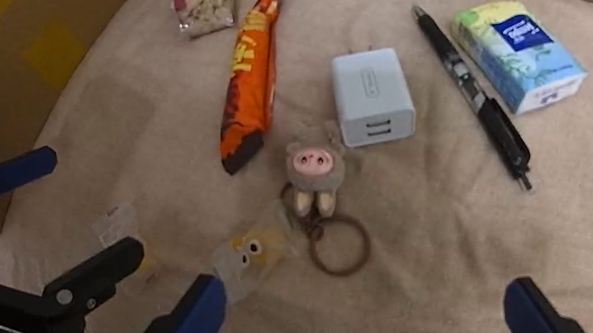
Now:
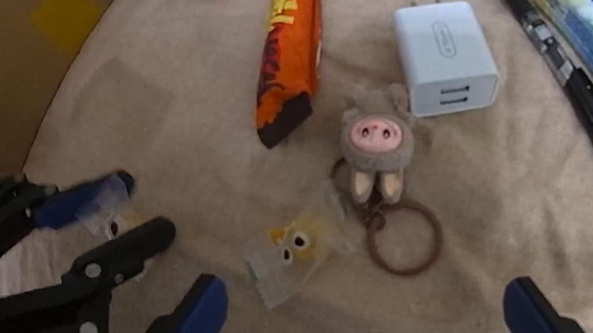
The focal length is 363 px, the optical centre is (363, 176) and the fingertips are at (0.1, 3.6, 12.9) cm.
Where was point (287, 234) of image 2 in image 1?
[244, 242]
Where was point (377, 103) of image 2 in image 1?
[315, 136]
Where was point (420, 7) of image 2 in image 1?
[353, 55]
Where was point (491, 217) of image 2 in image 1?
[410, 226]
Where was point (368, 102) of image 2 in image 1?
[308, 135]
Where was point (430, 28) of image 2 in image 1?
[359, 73]
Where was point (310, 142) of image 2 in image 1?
[263, 170]
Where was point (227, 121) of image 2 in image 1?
[198, 153]
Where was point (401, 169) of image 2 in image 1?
[334, 189]
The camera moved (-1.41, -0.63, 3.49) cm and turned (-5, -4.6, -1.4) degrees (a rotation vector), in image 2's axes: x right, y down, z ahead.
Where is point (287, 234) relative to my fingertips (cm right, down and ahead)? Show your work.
Same point in image 1: (244, 242)
Lens distortion: too large to triangulate
Depth ≈ 13.9 cm
Right of the camera = (x - centre x) × depth / focal length = (287 - 363) × 13.9 / 363 = -2.9 cm
Down from the camera = (y - centre y) × depth / focal length = (234 - 176) × 13.9 / 363 = 2.2 cm
From the fingertips = (right, down, depth) - fingertips = (-2.9, 2.2, 13.9) - (0.1, 3.6, 12.9) = (-3.0, -1.4, 1.0) cm
Is that point where the fingertips would close? maybe
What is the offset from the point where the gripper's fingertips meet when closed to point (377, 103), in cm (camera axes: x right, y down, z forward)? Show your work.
Same point in image 1: (315, 136)
Lens distortion: small
Without the rotation = (315, 136) rotated by (5, 4.6, 1.4) degrees = (345, 103)
Shift in x = 345 - 377 = -32 px
Pixels from centre = 345 - 363 = -18 px
Depth = (focal length × move right - pixels from centre × move ahead) / shift = (363 × (-1.41) - (-18) × 3.49) / (-32) = (-511.83 - (-62.82)) / (-32) = -449.01 / (-32) = 14.0 cm
Right of the camera = (x - centre x) × depth / focal length = (377 - 363) × 14.0 / 363 = 0.5 cm
Down from the camera = (y - centre y) × depth / focal length = (103 - 176) × 14.0 / 363 = -2.8 cm
From the fingertips = (right, down, depth) - fingertips = (0.5, -2.8, 14.0) - (0.1, 3.6, 12.9) = (0.4, -6.4, 1.1) cm
Is that point where the fingertips would close? no
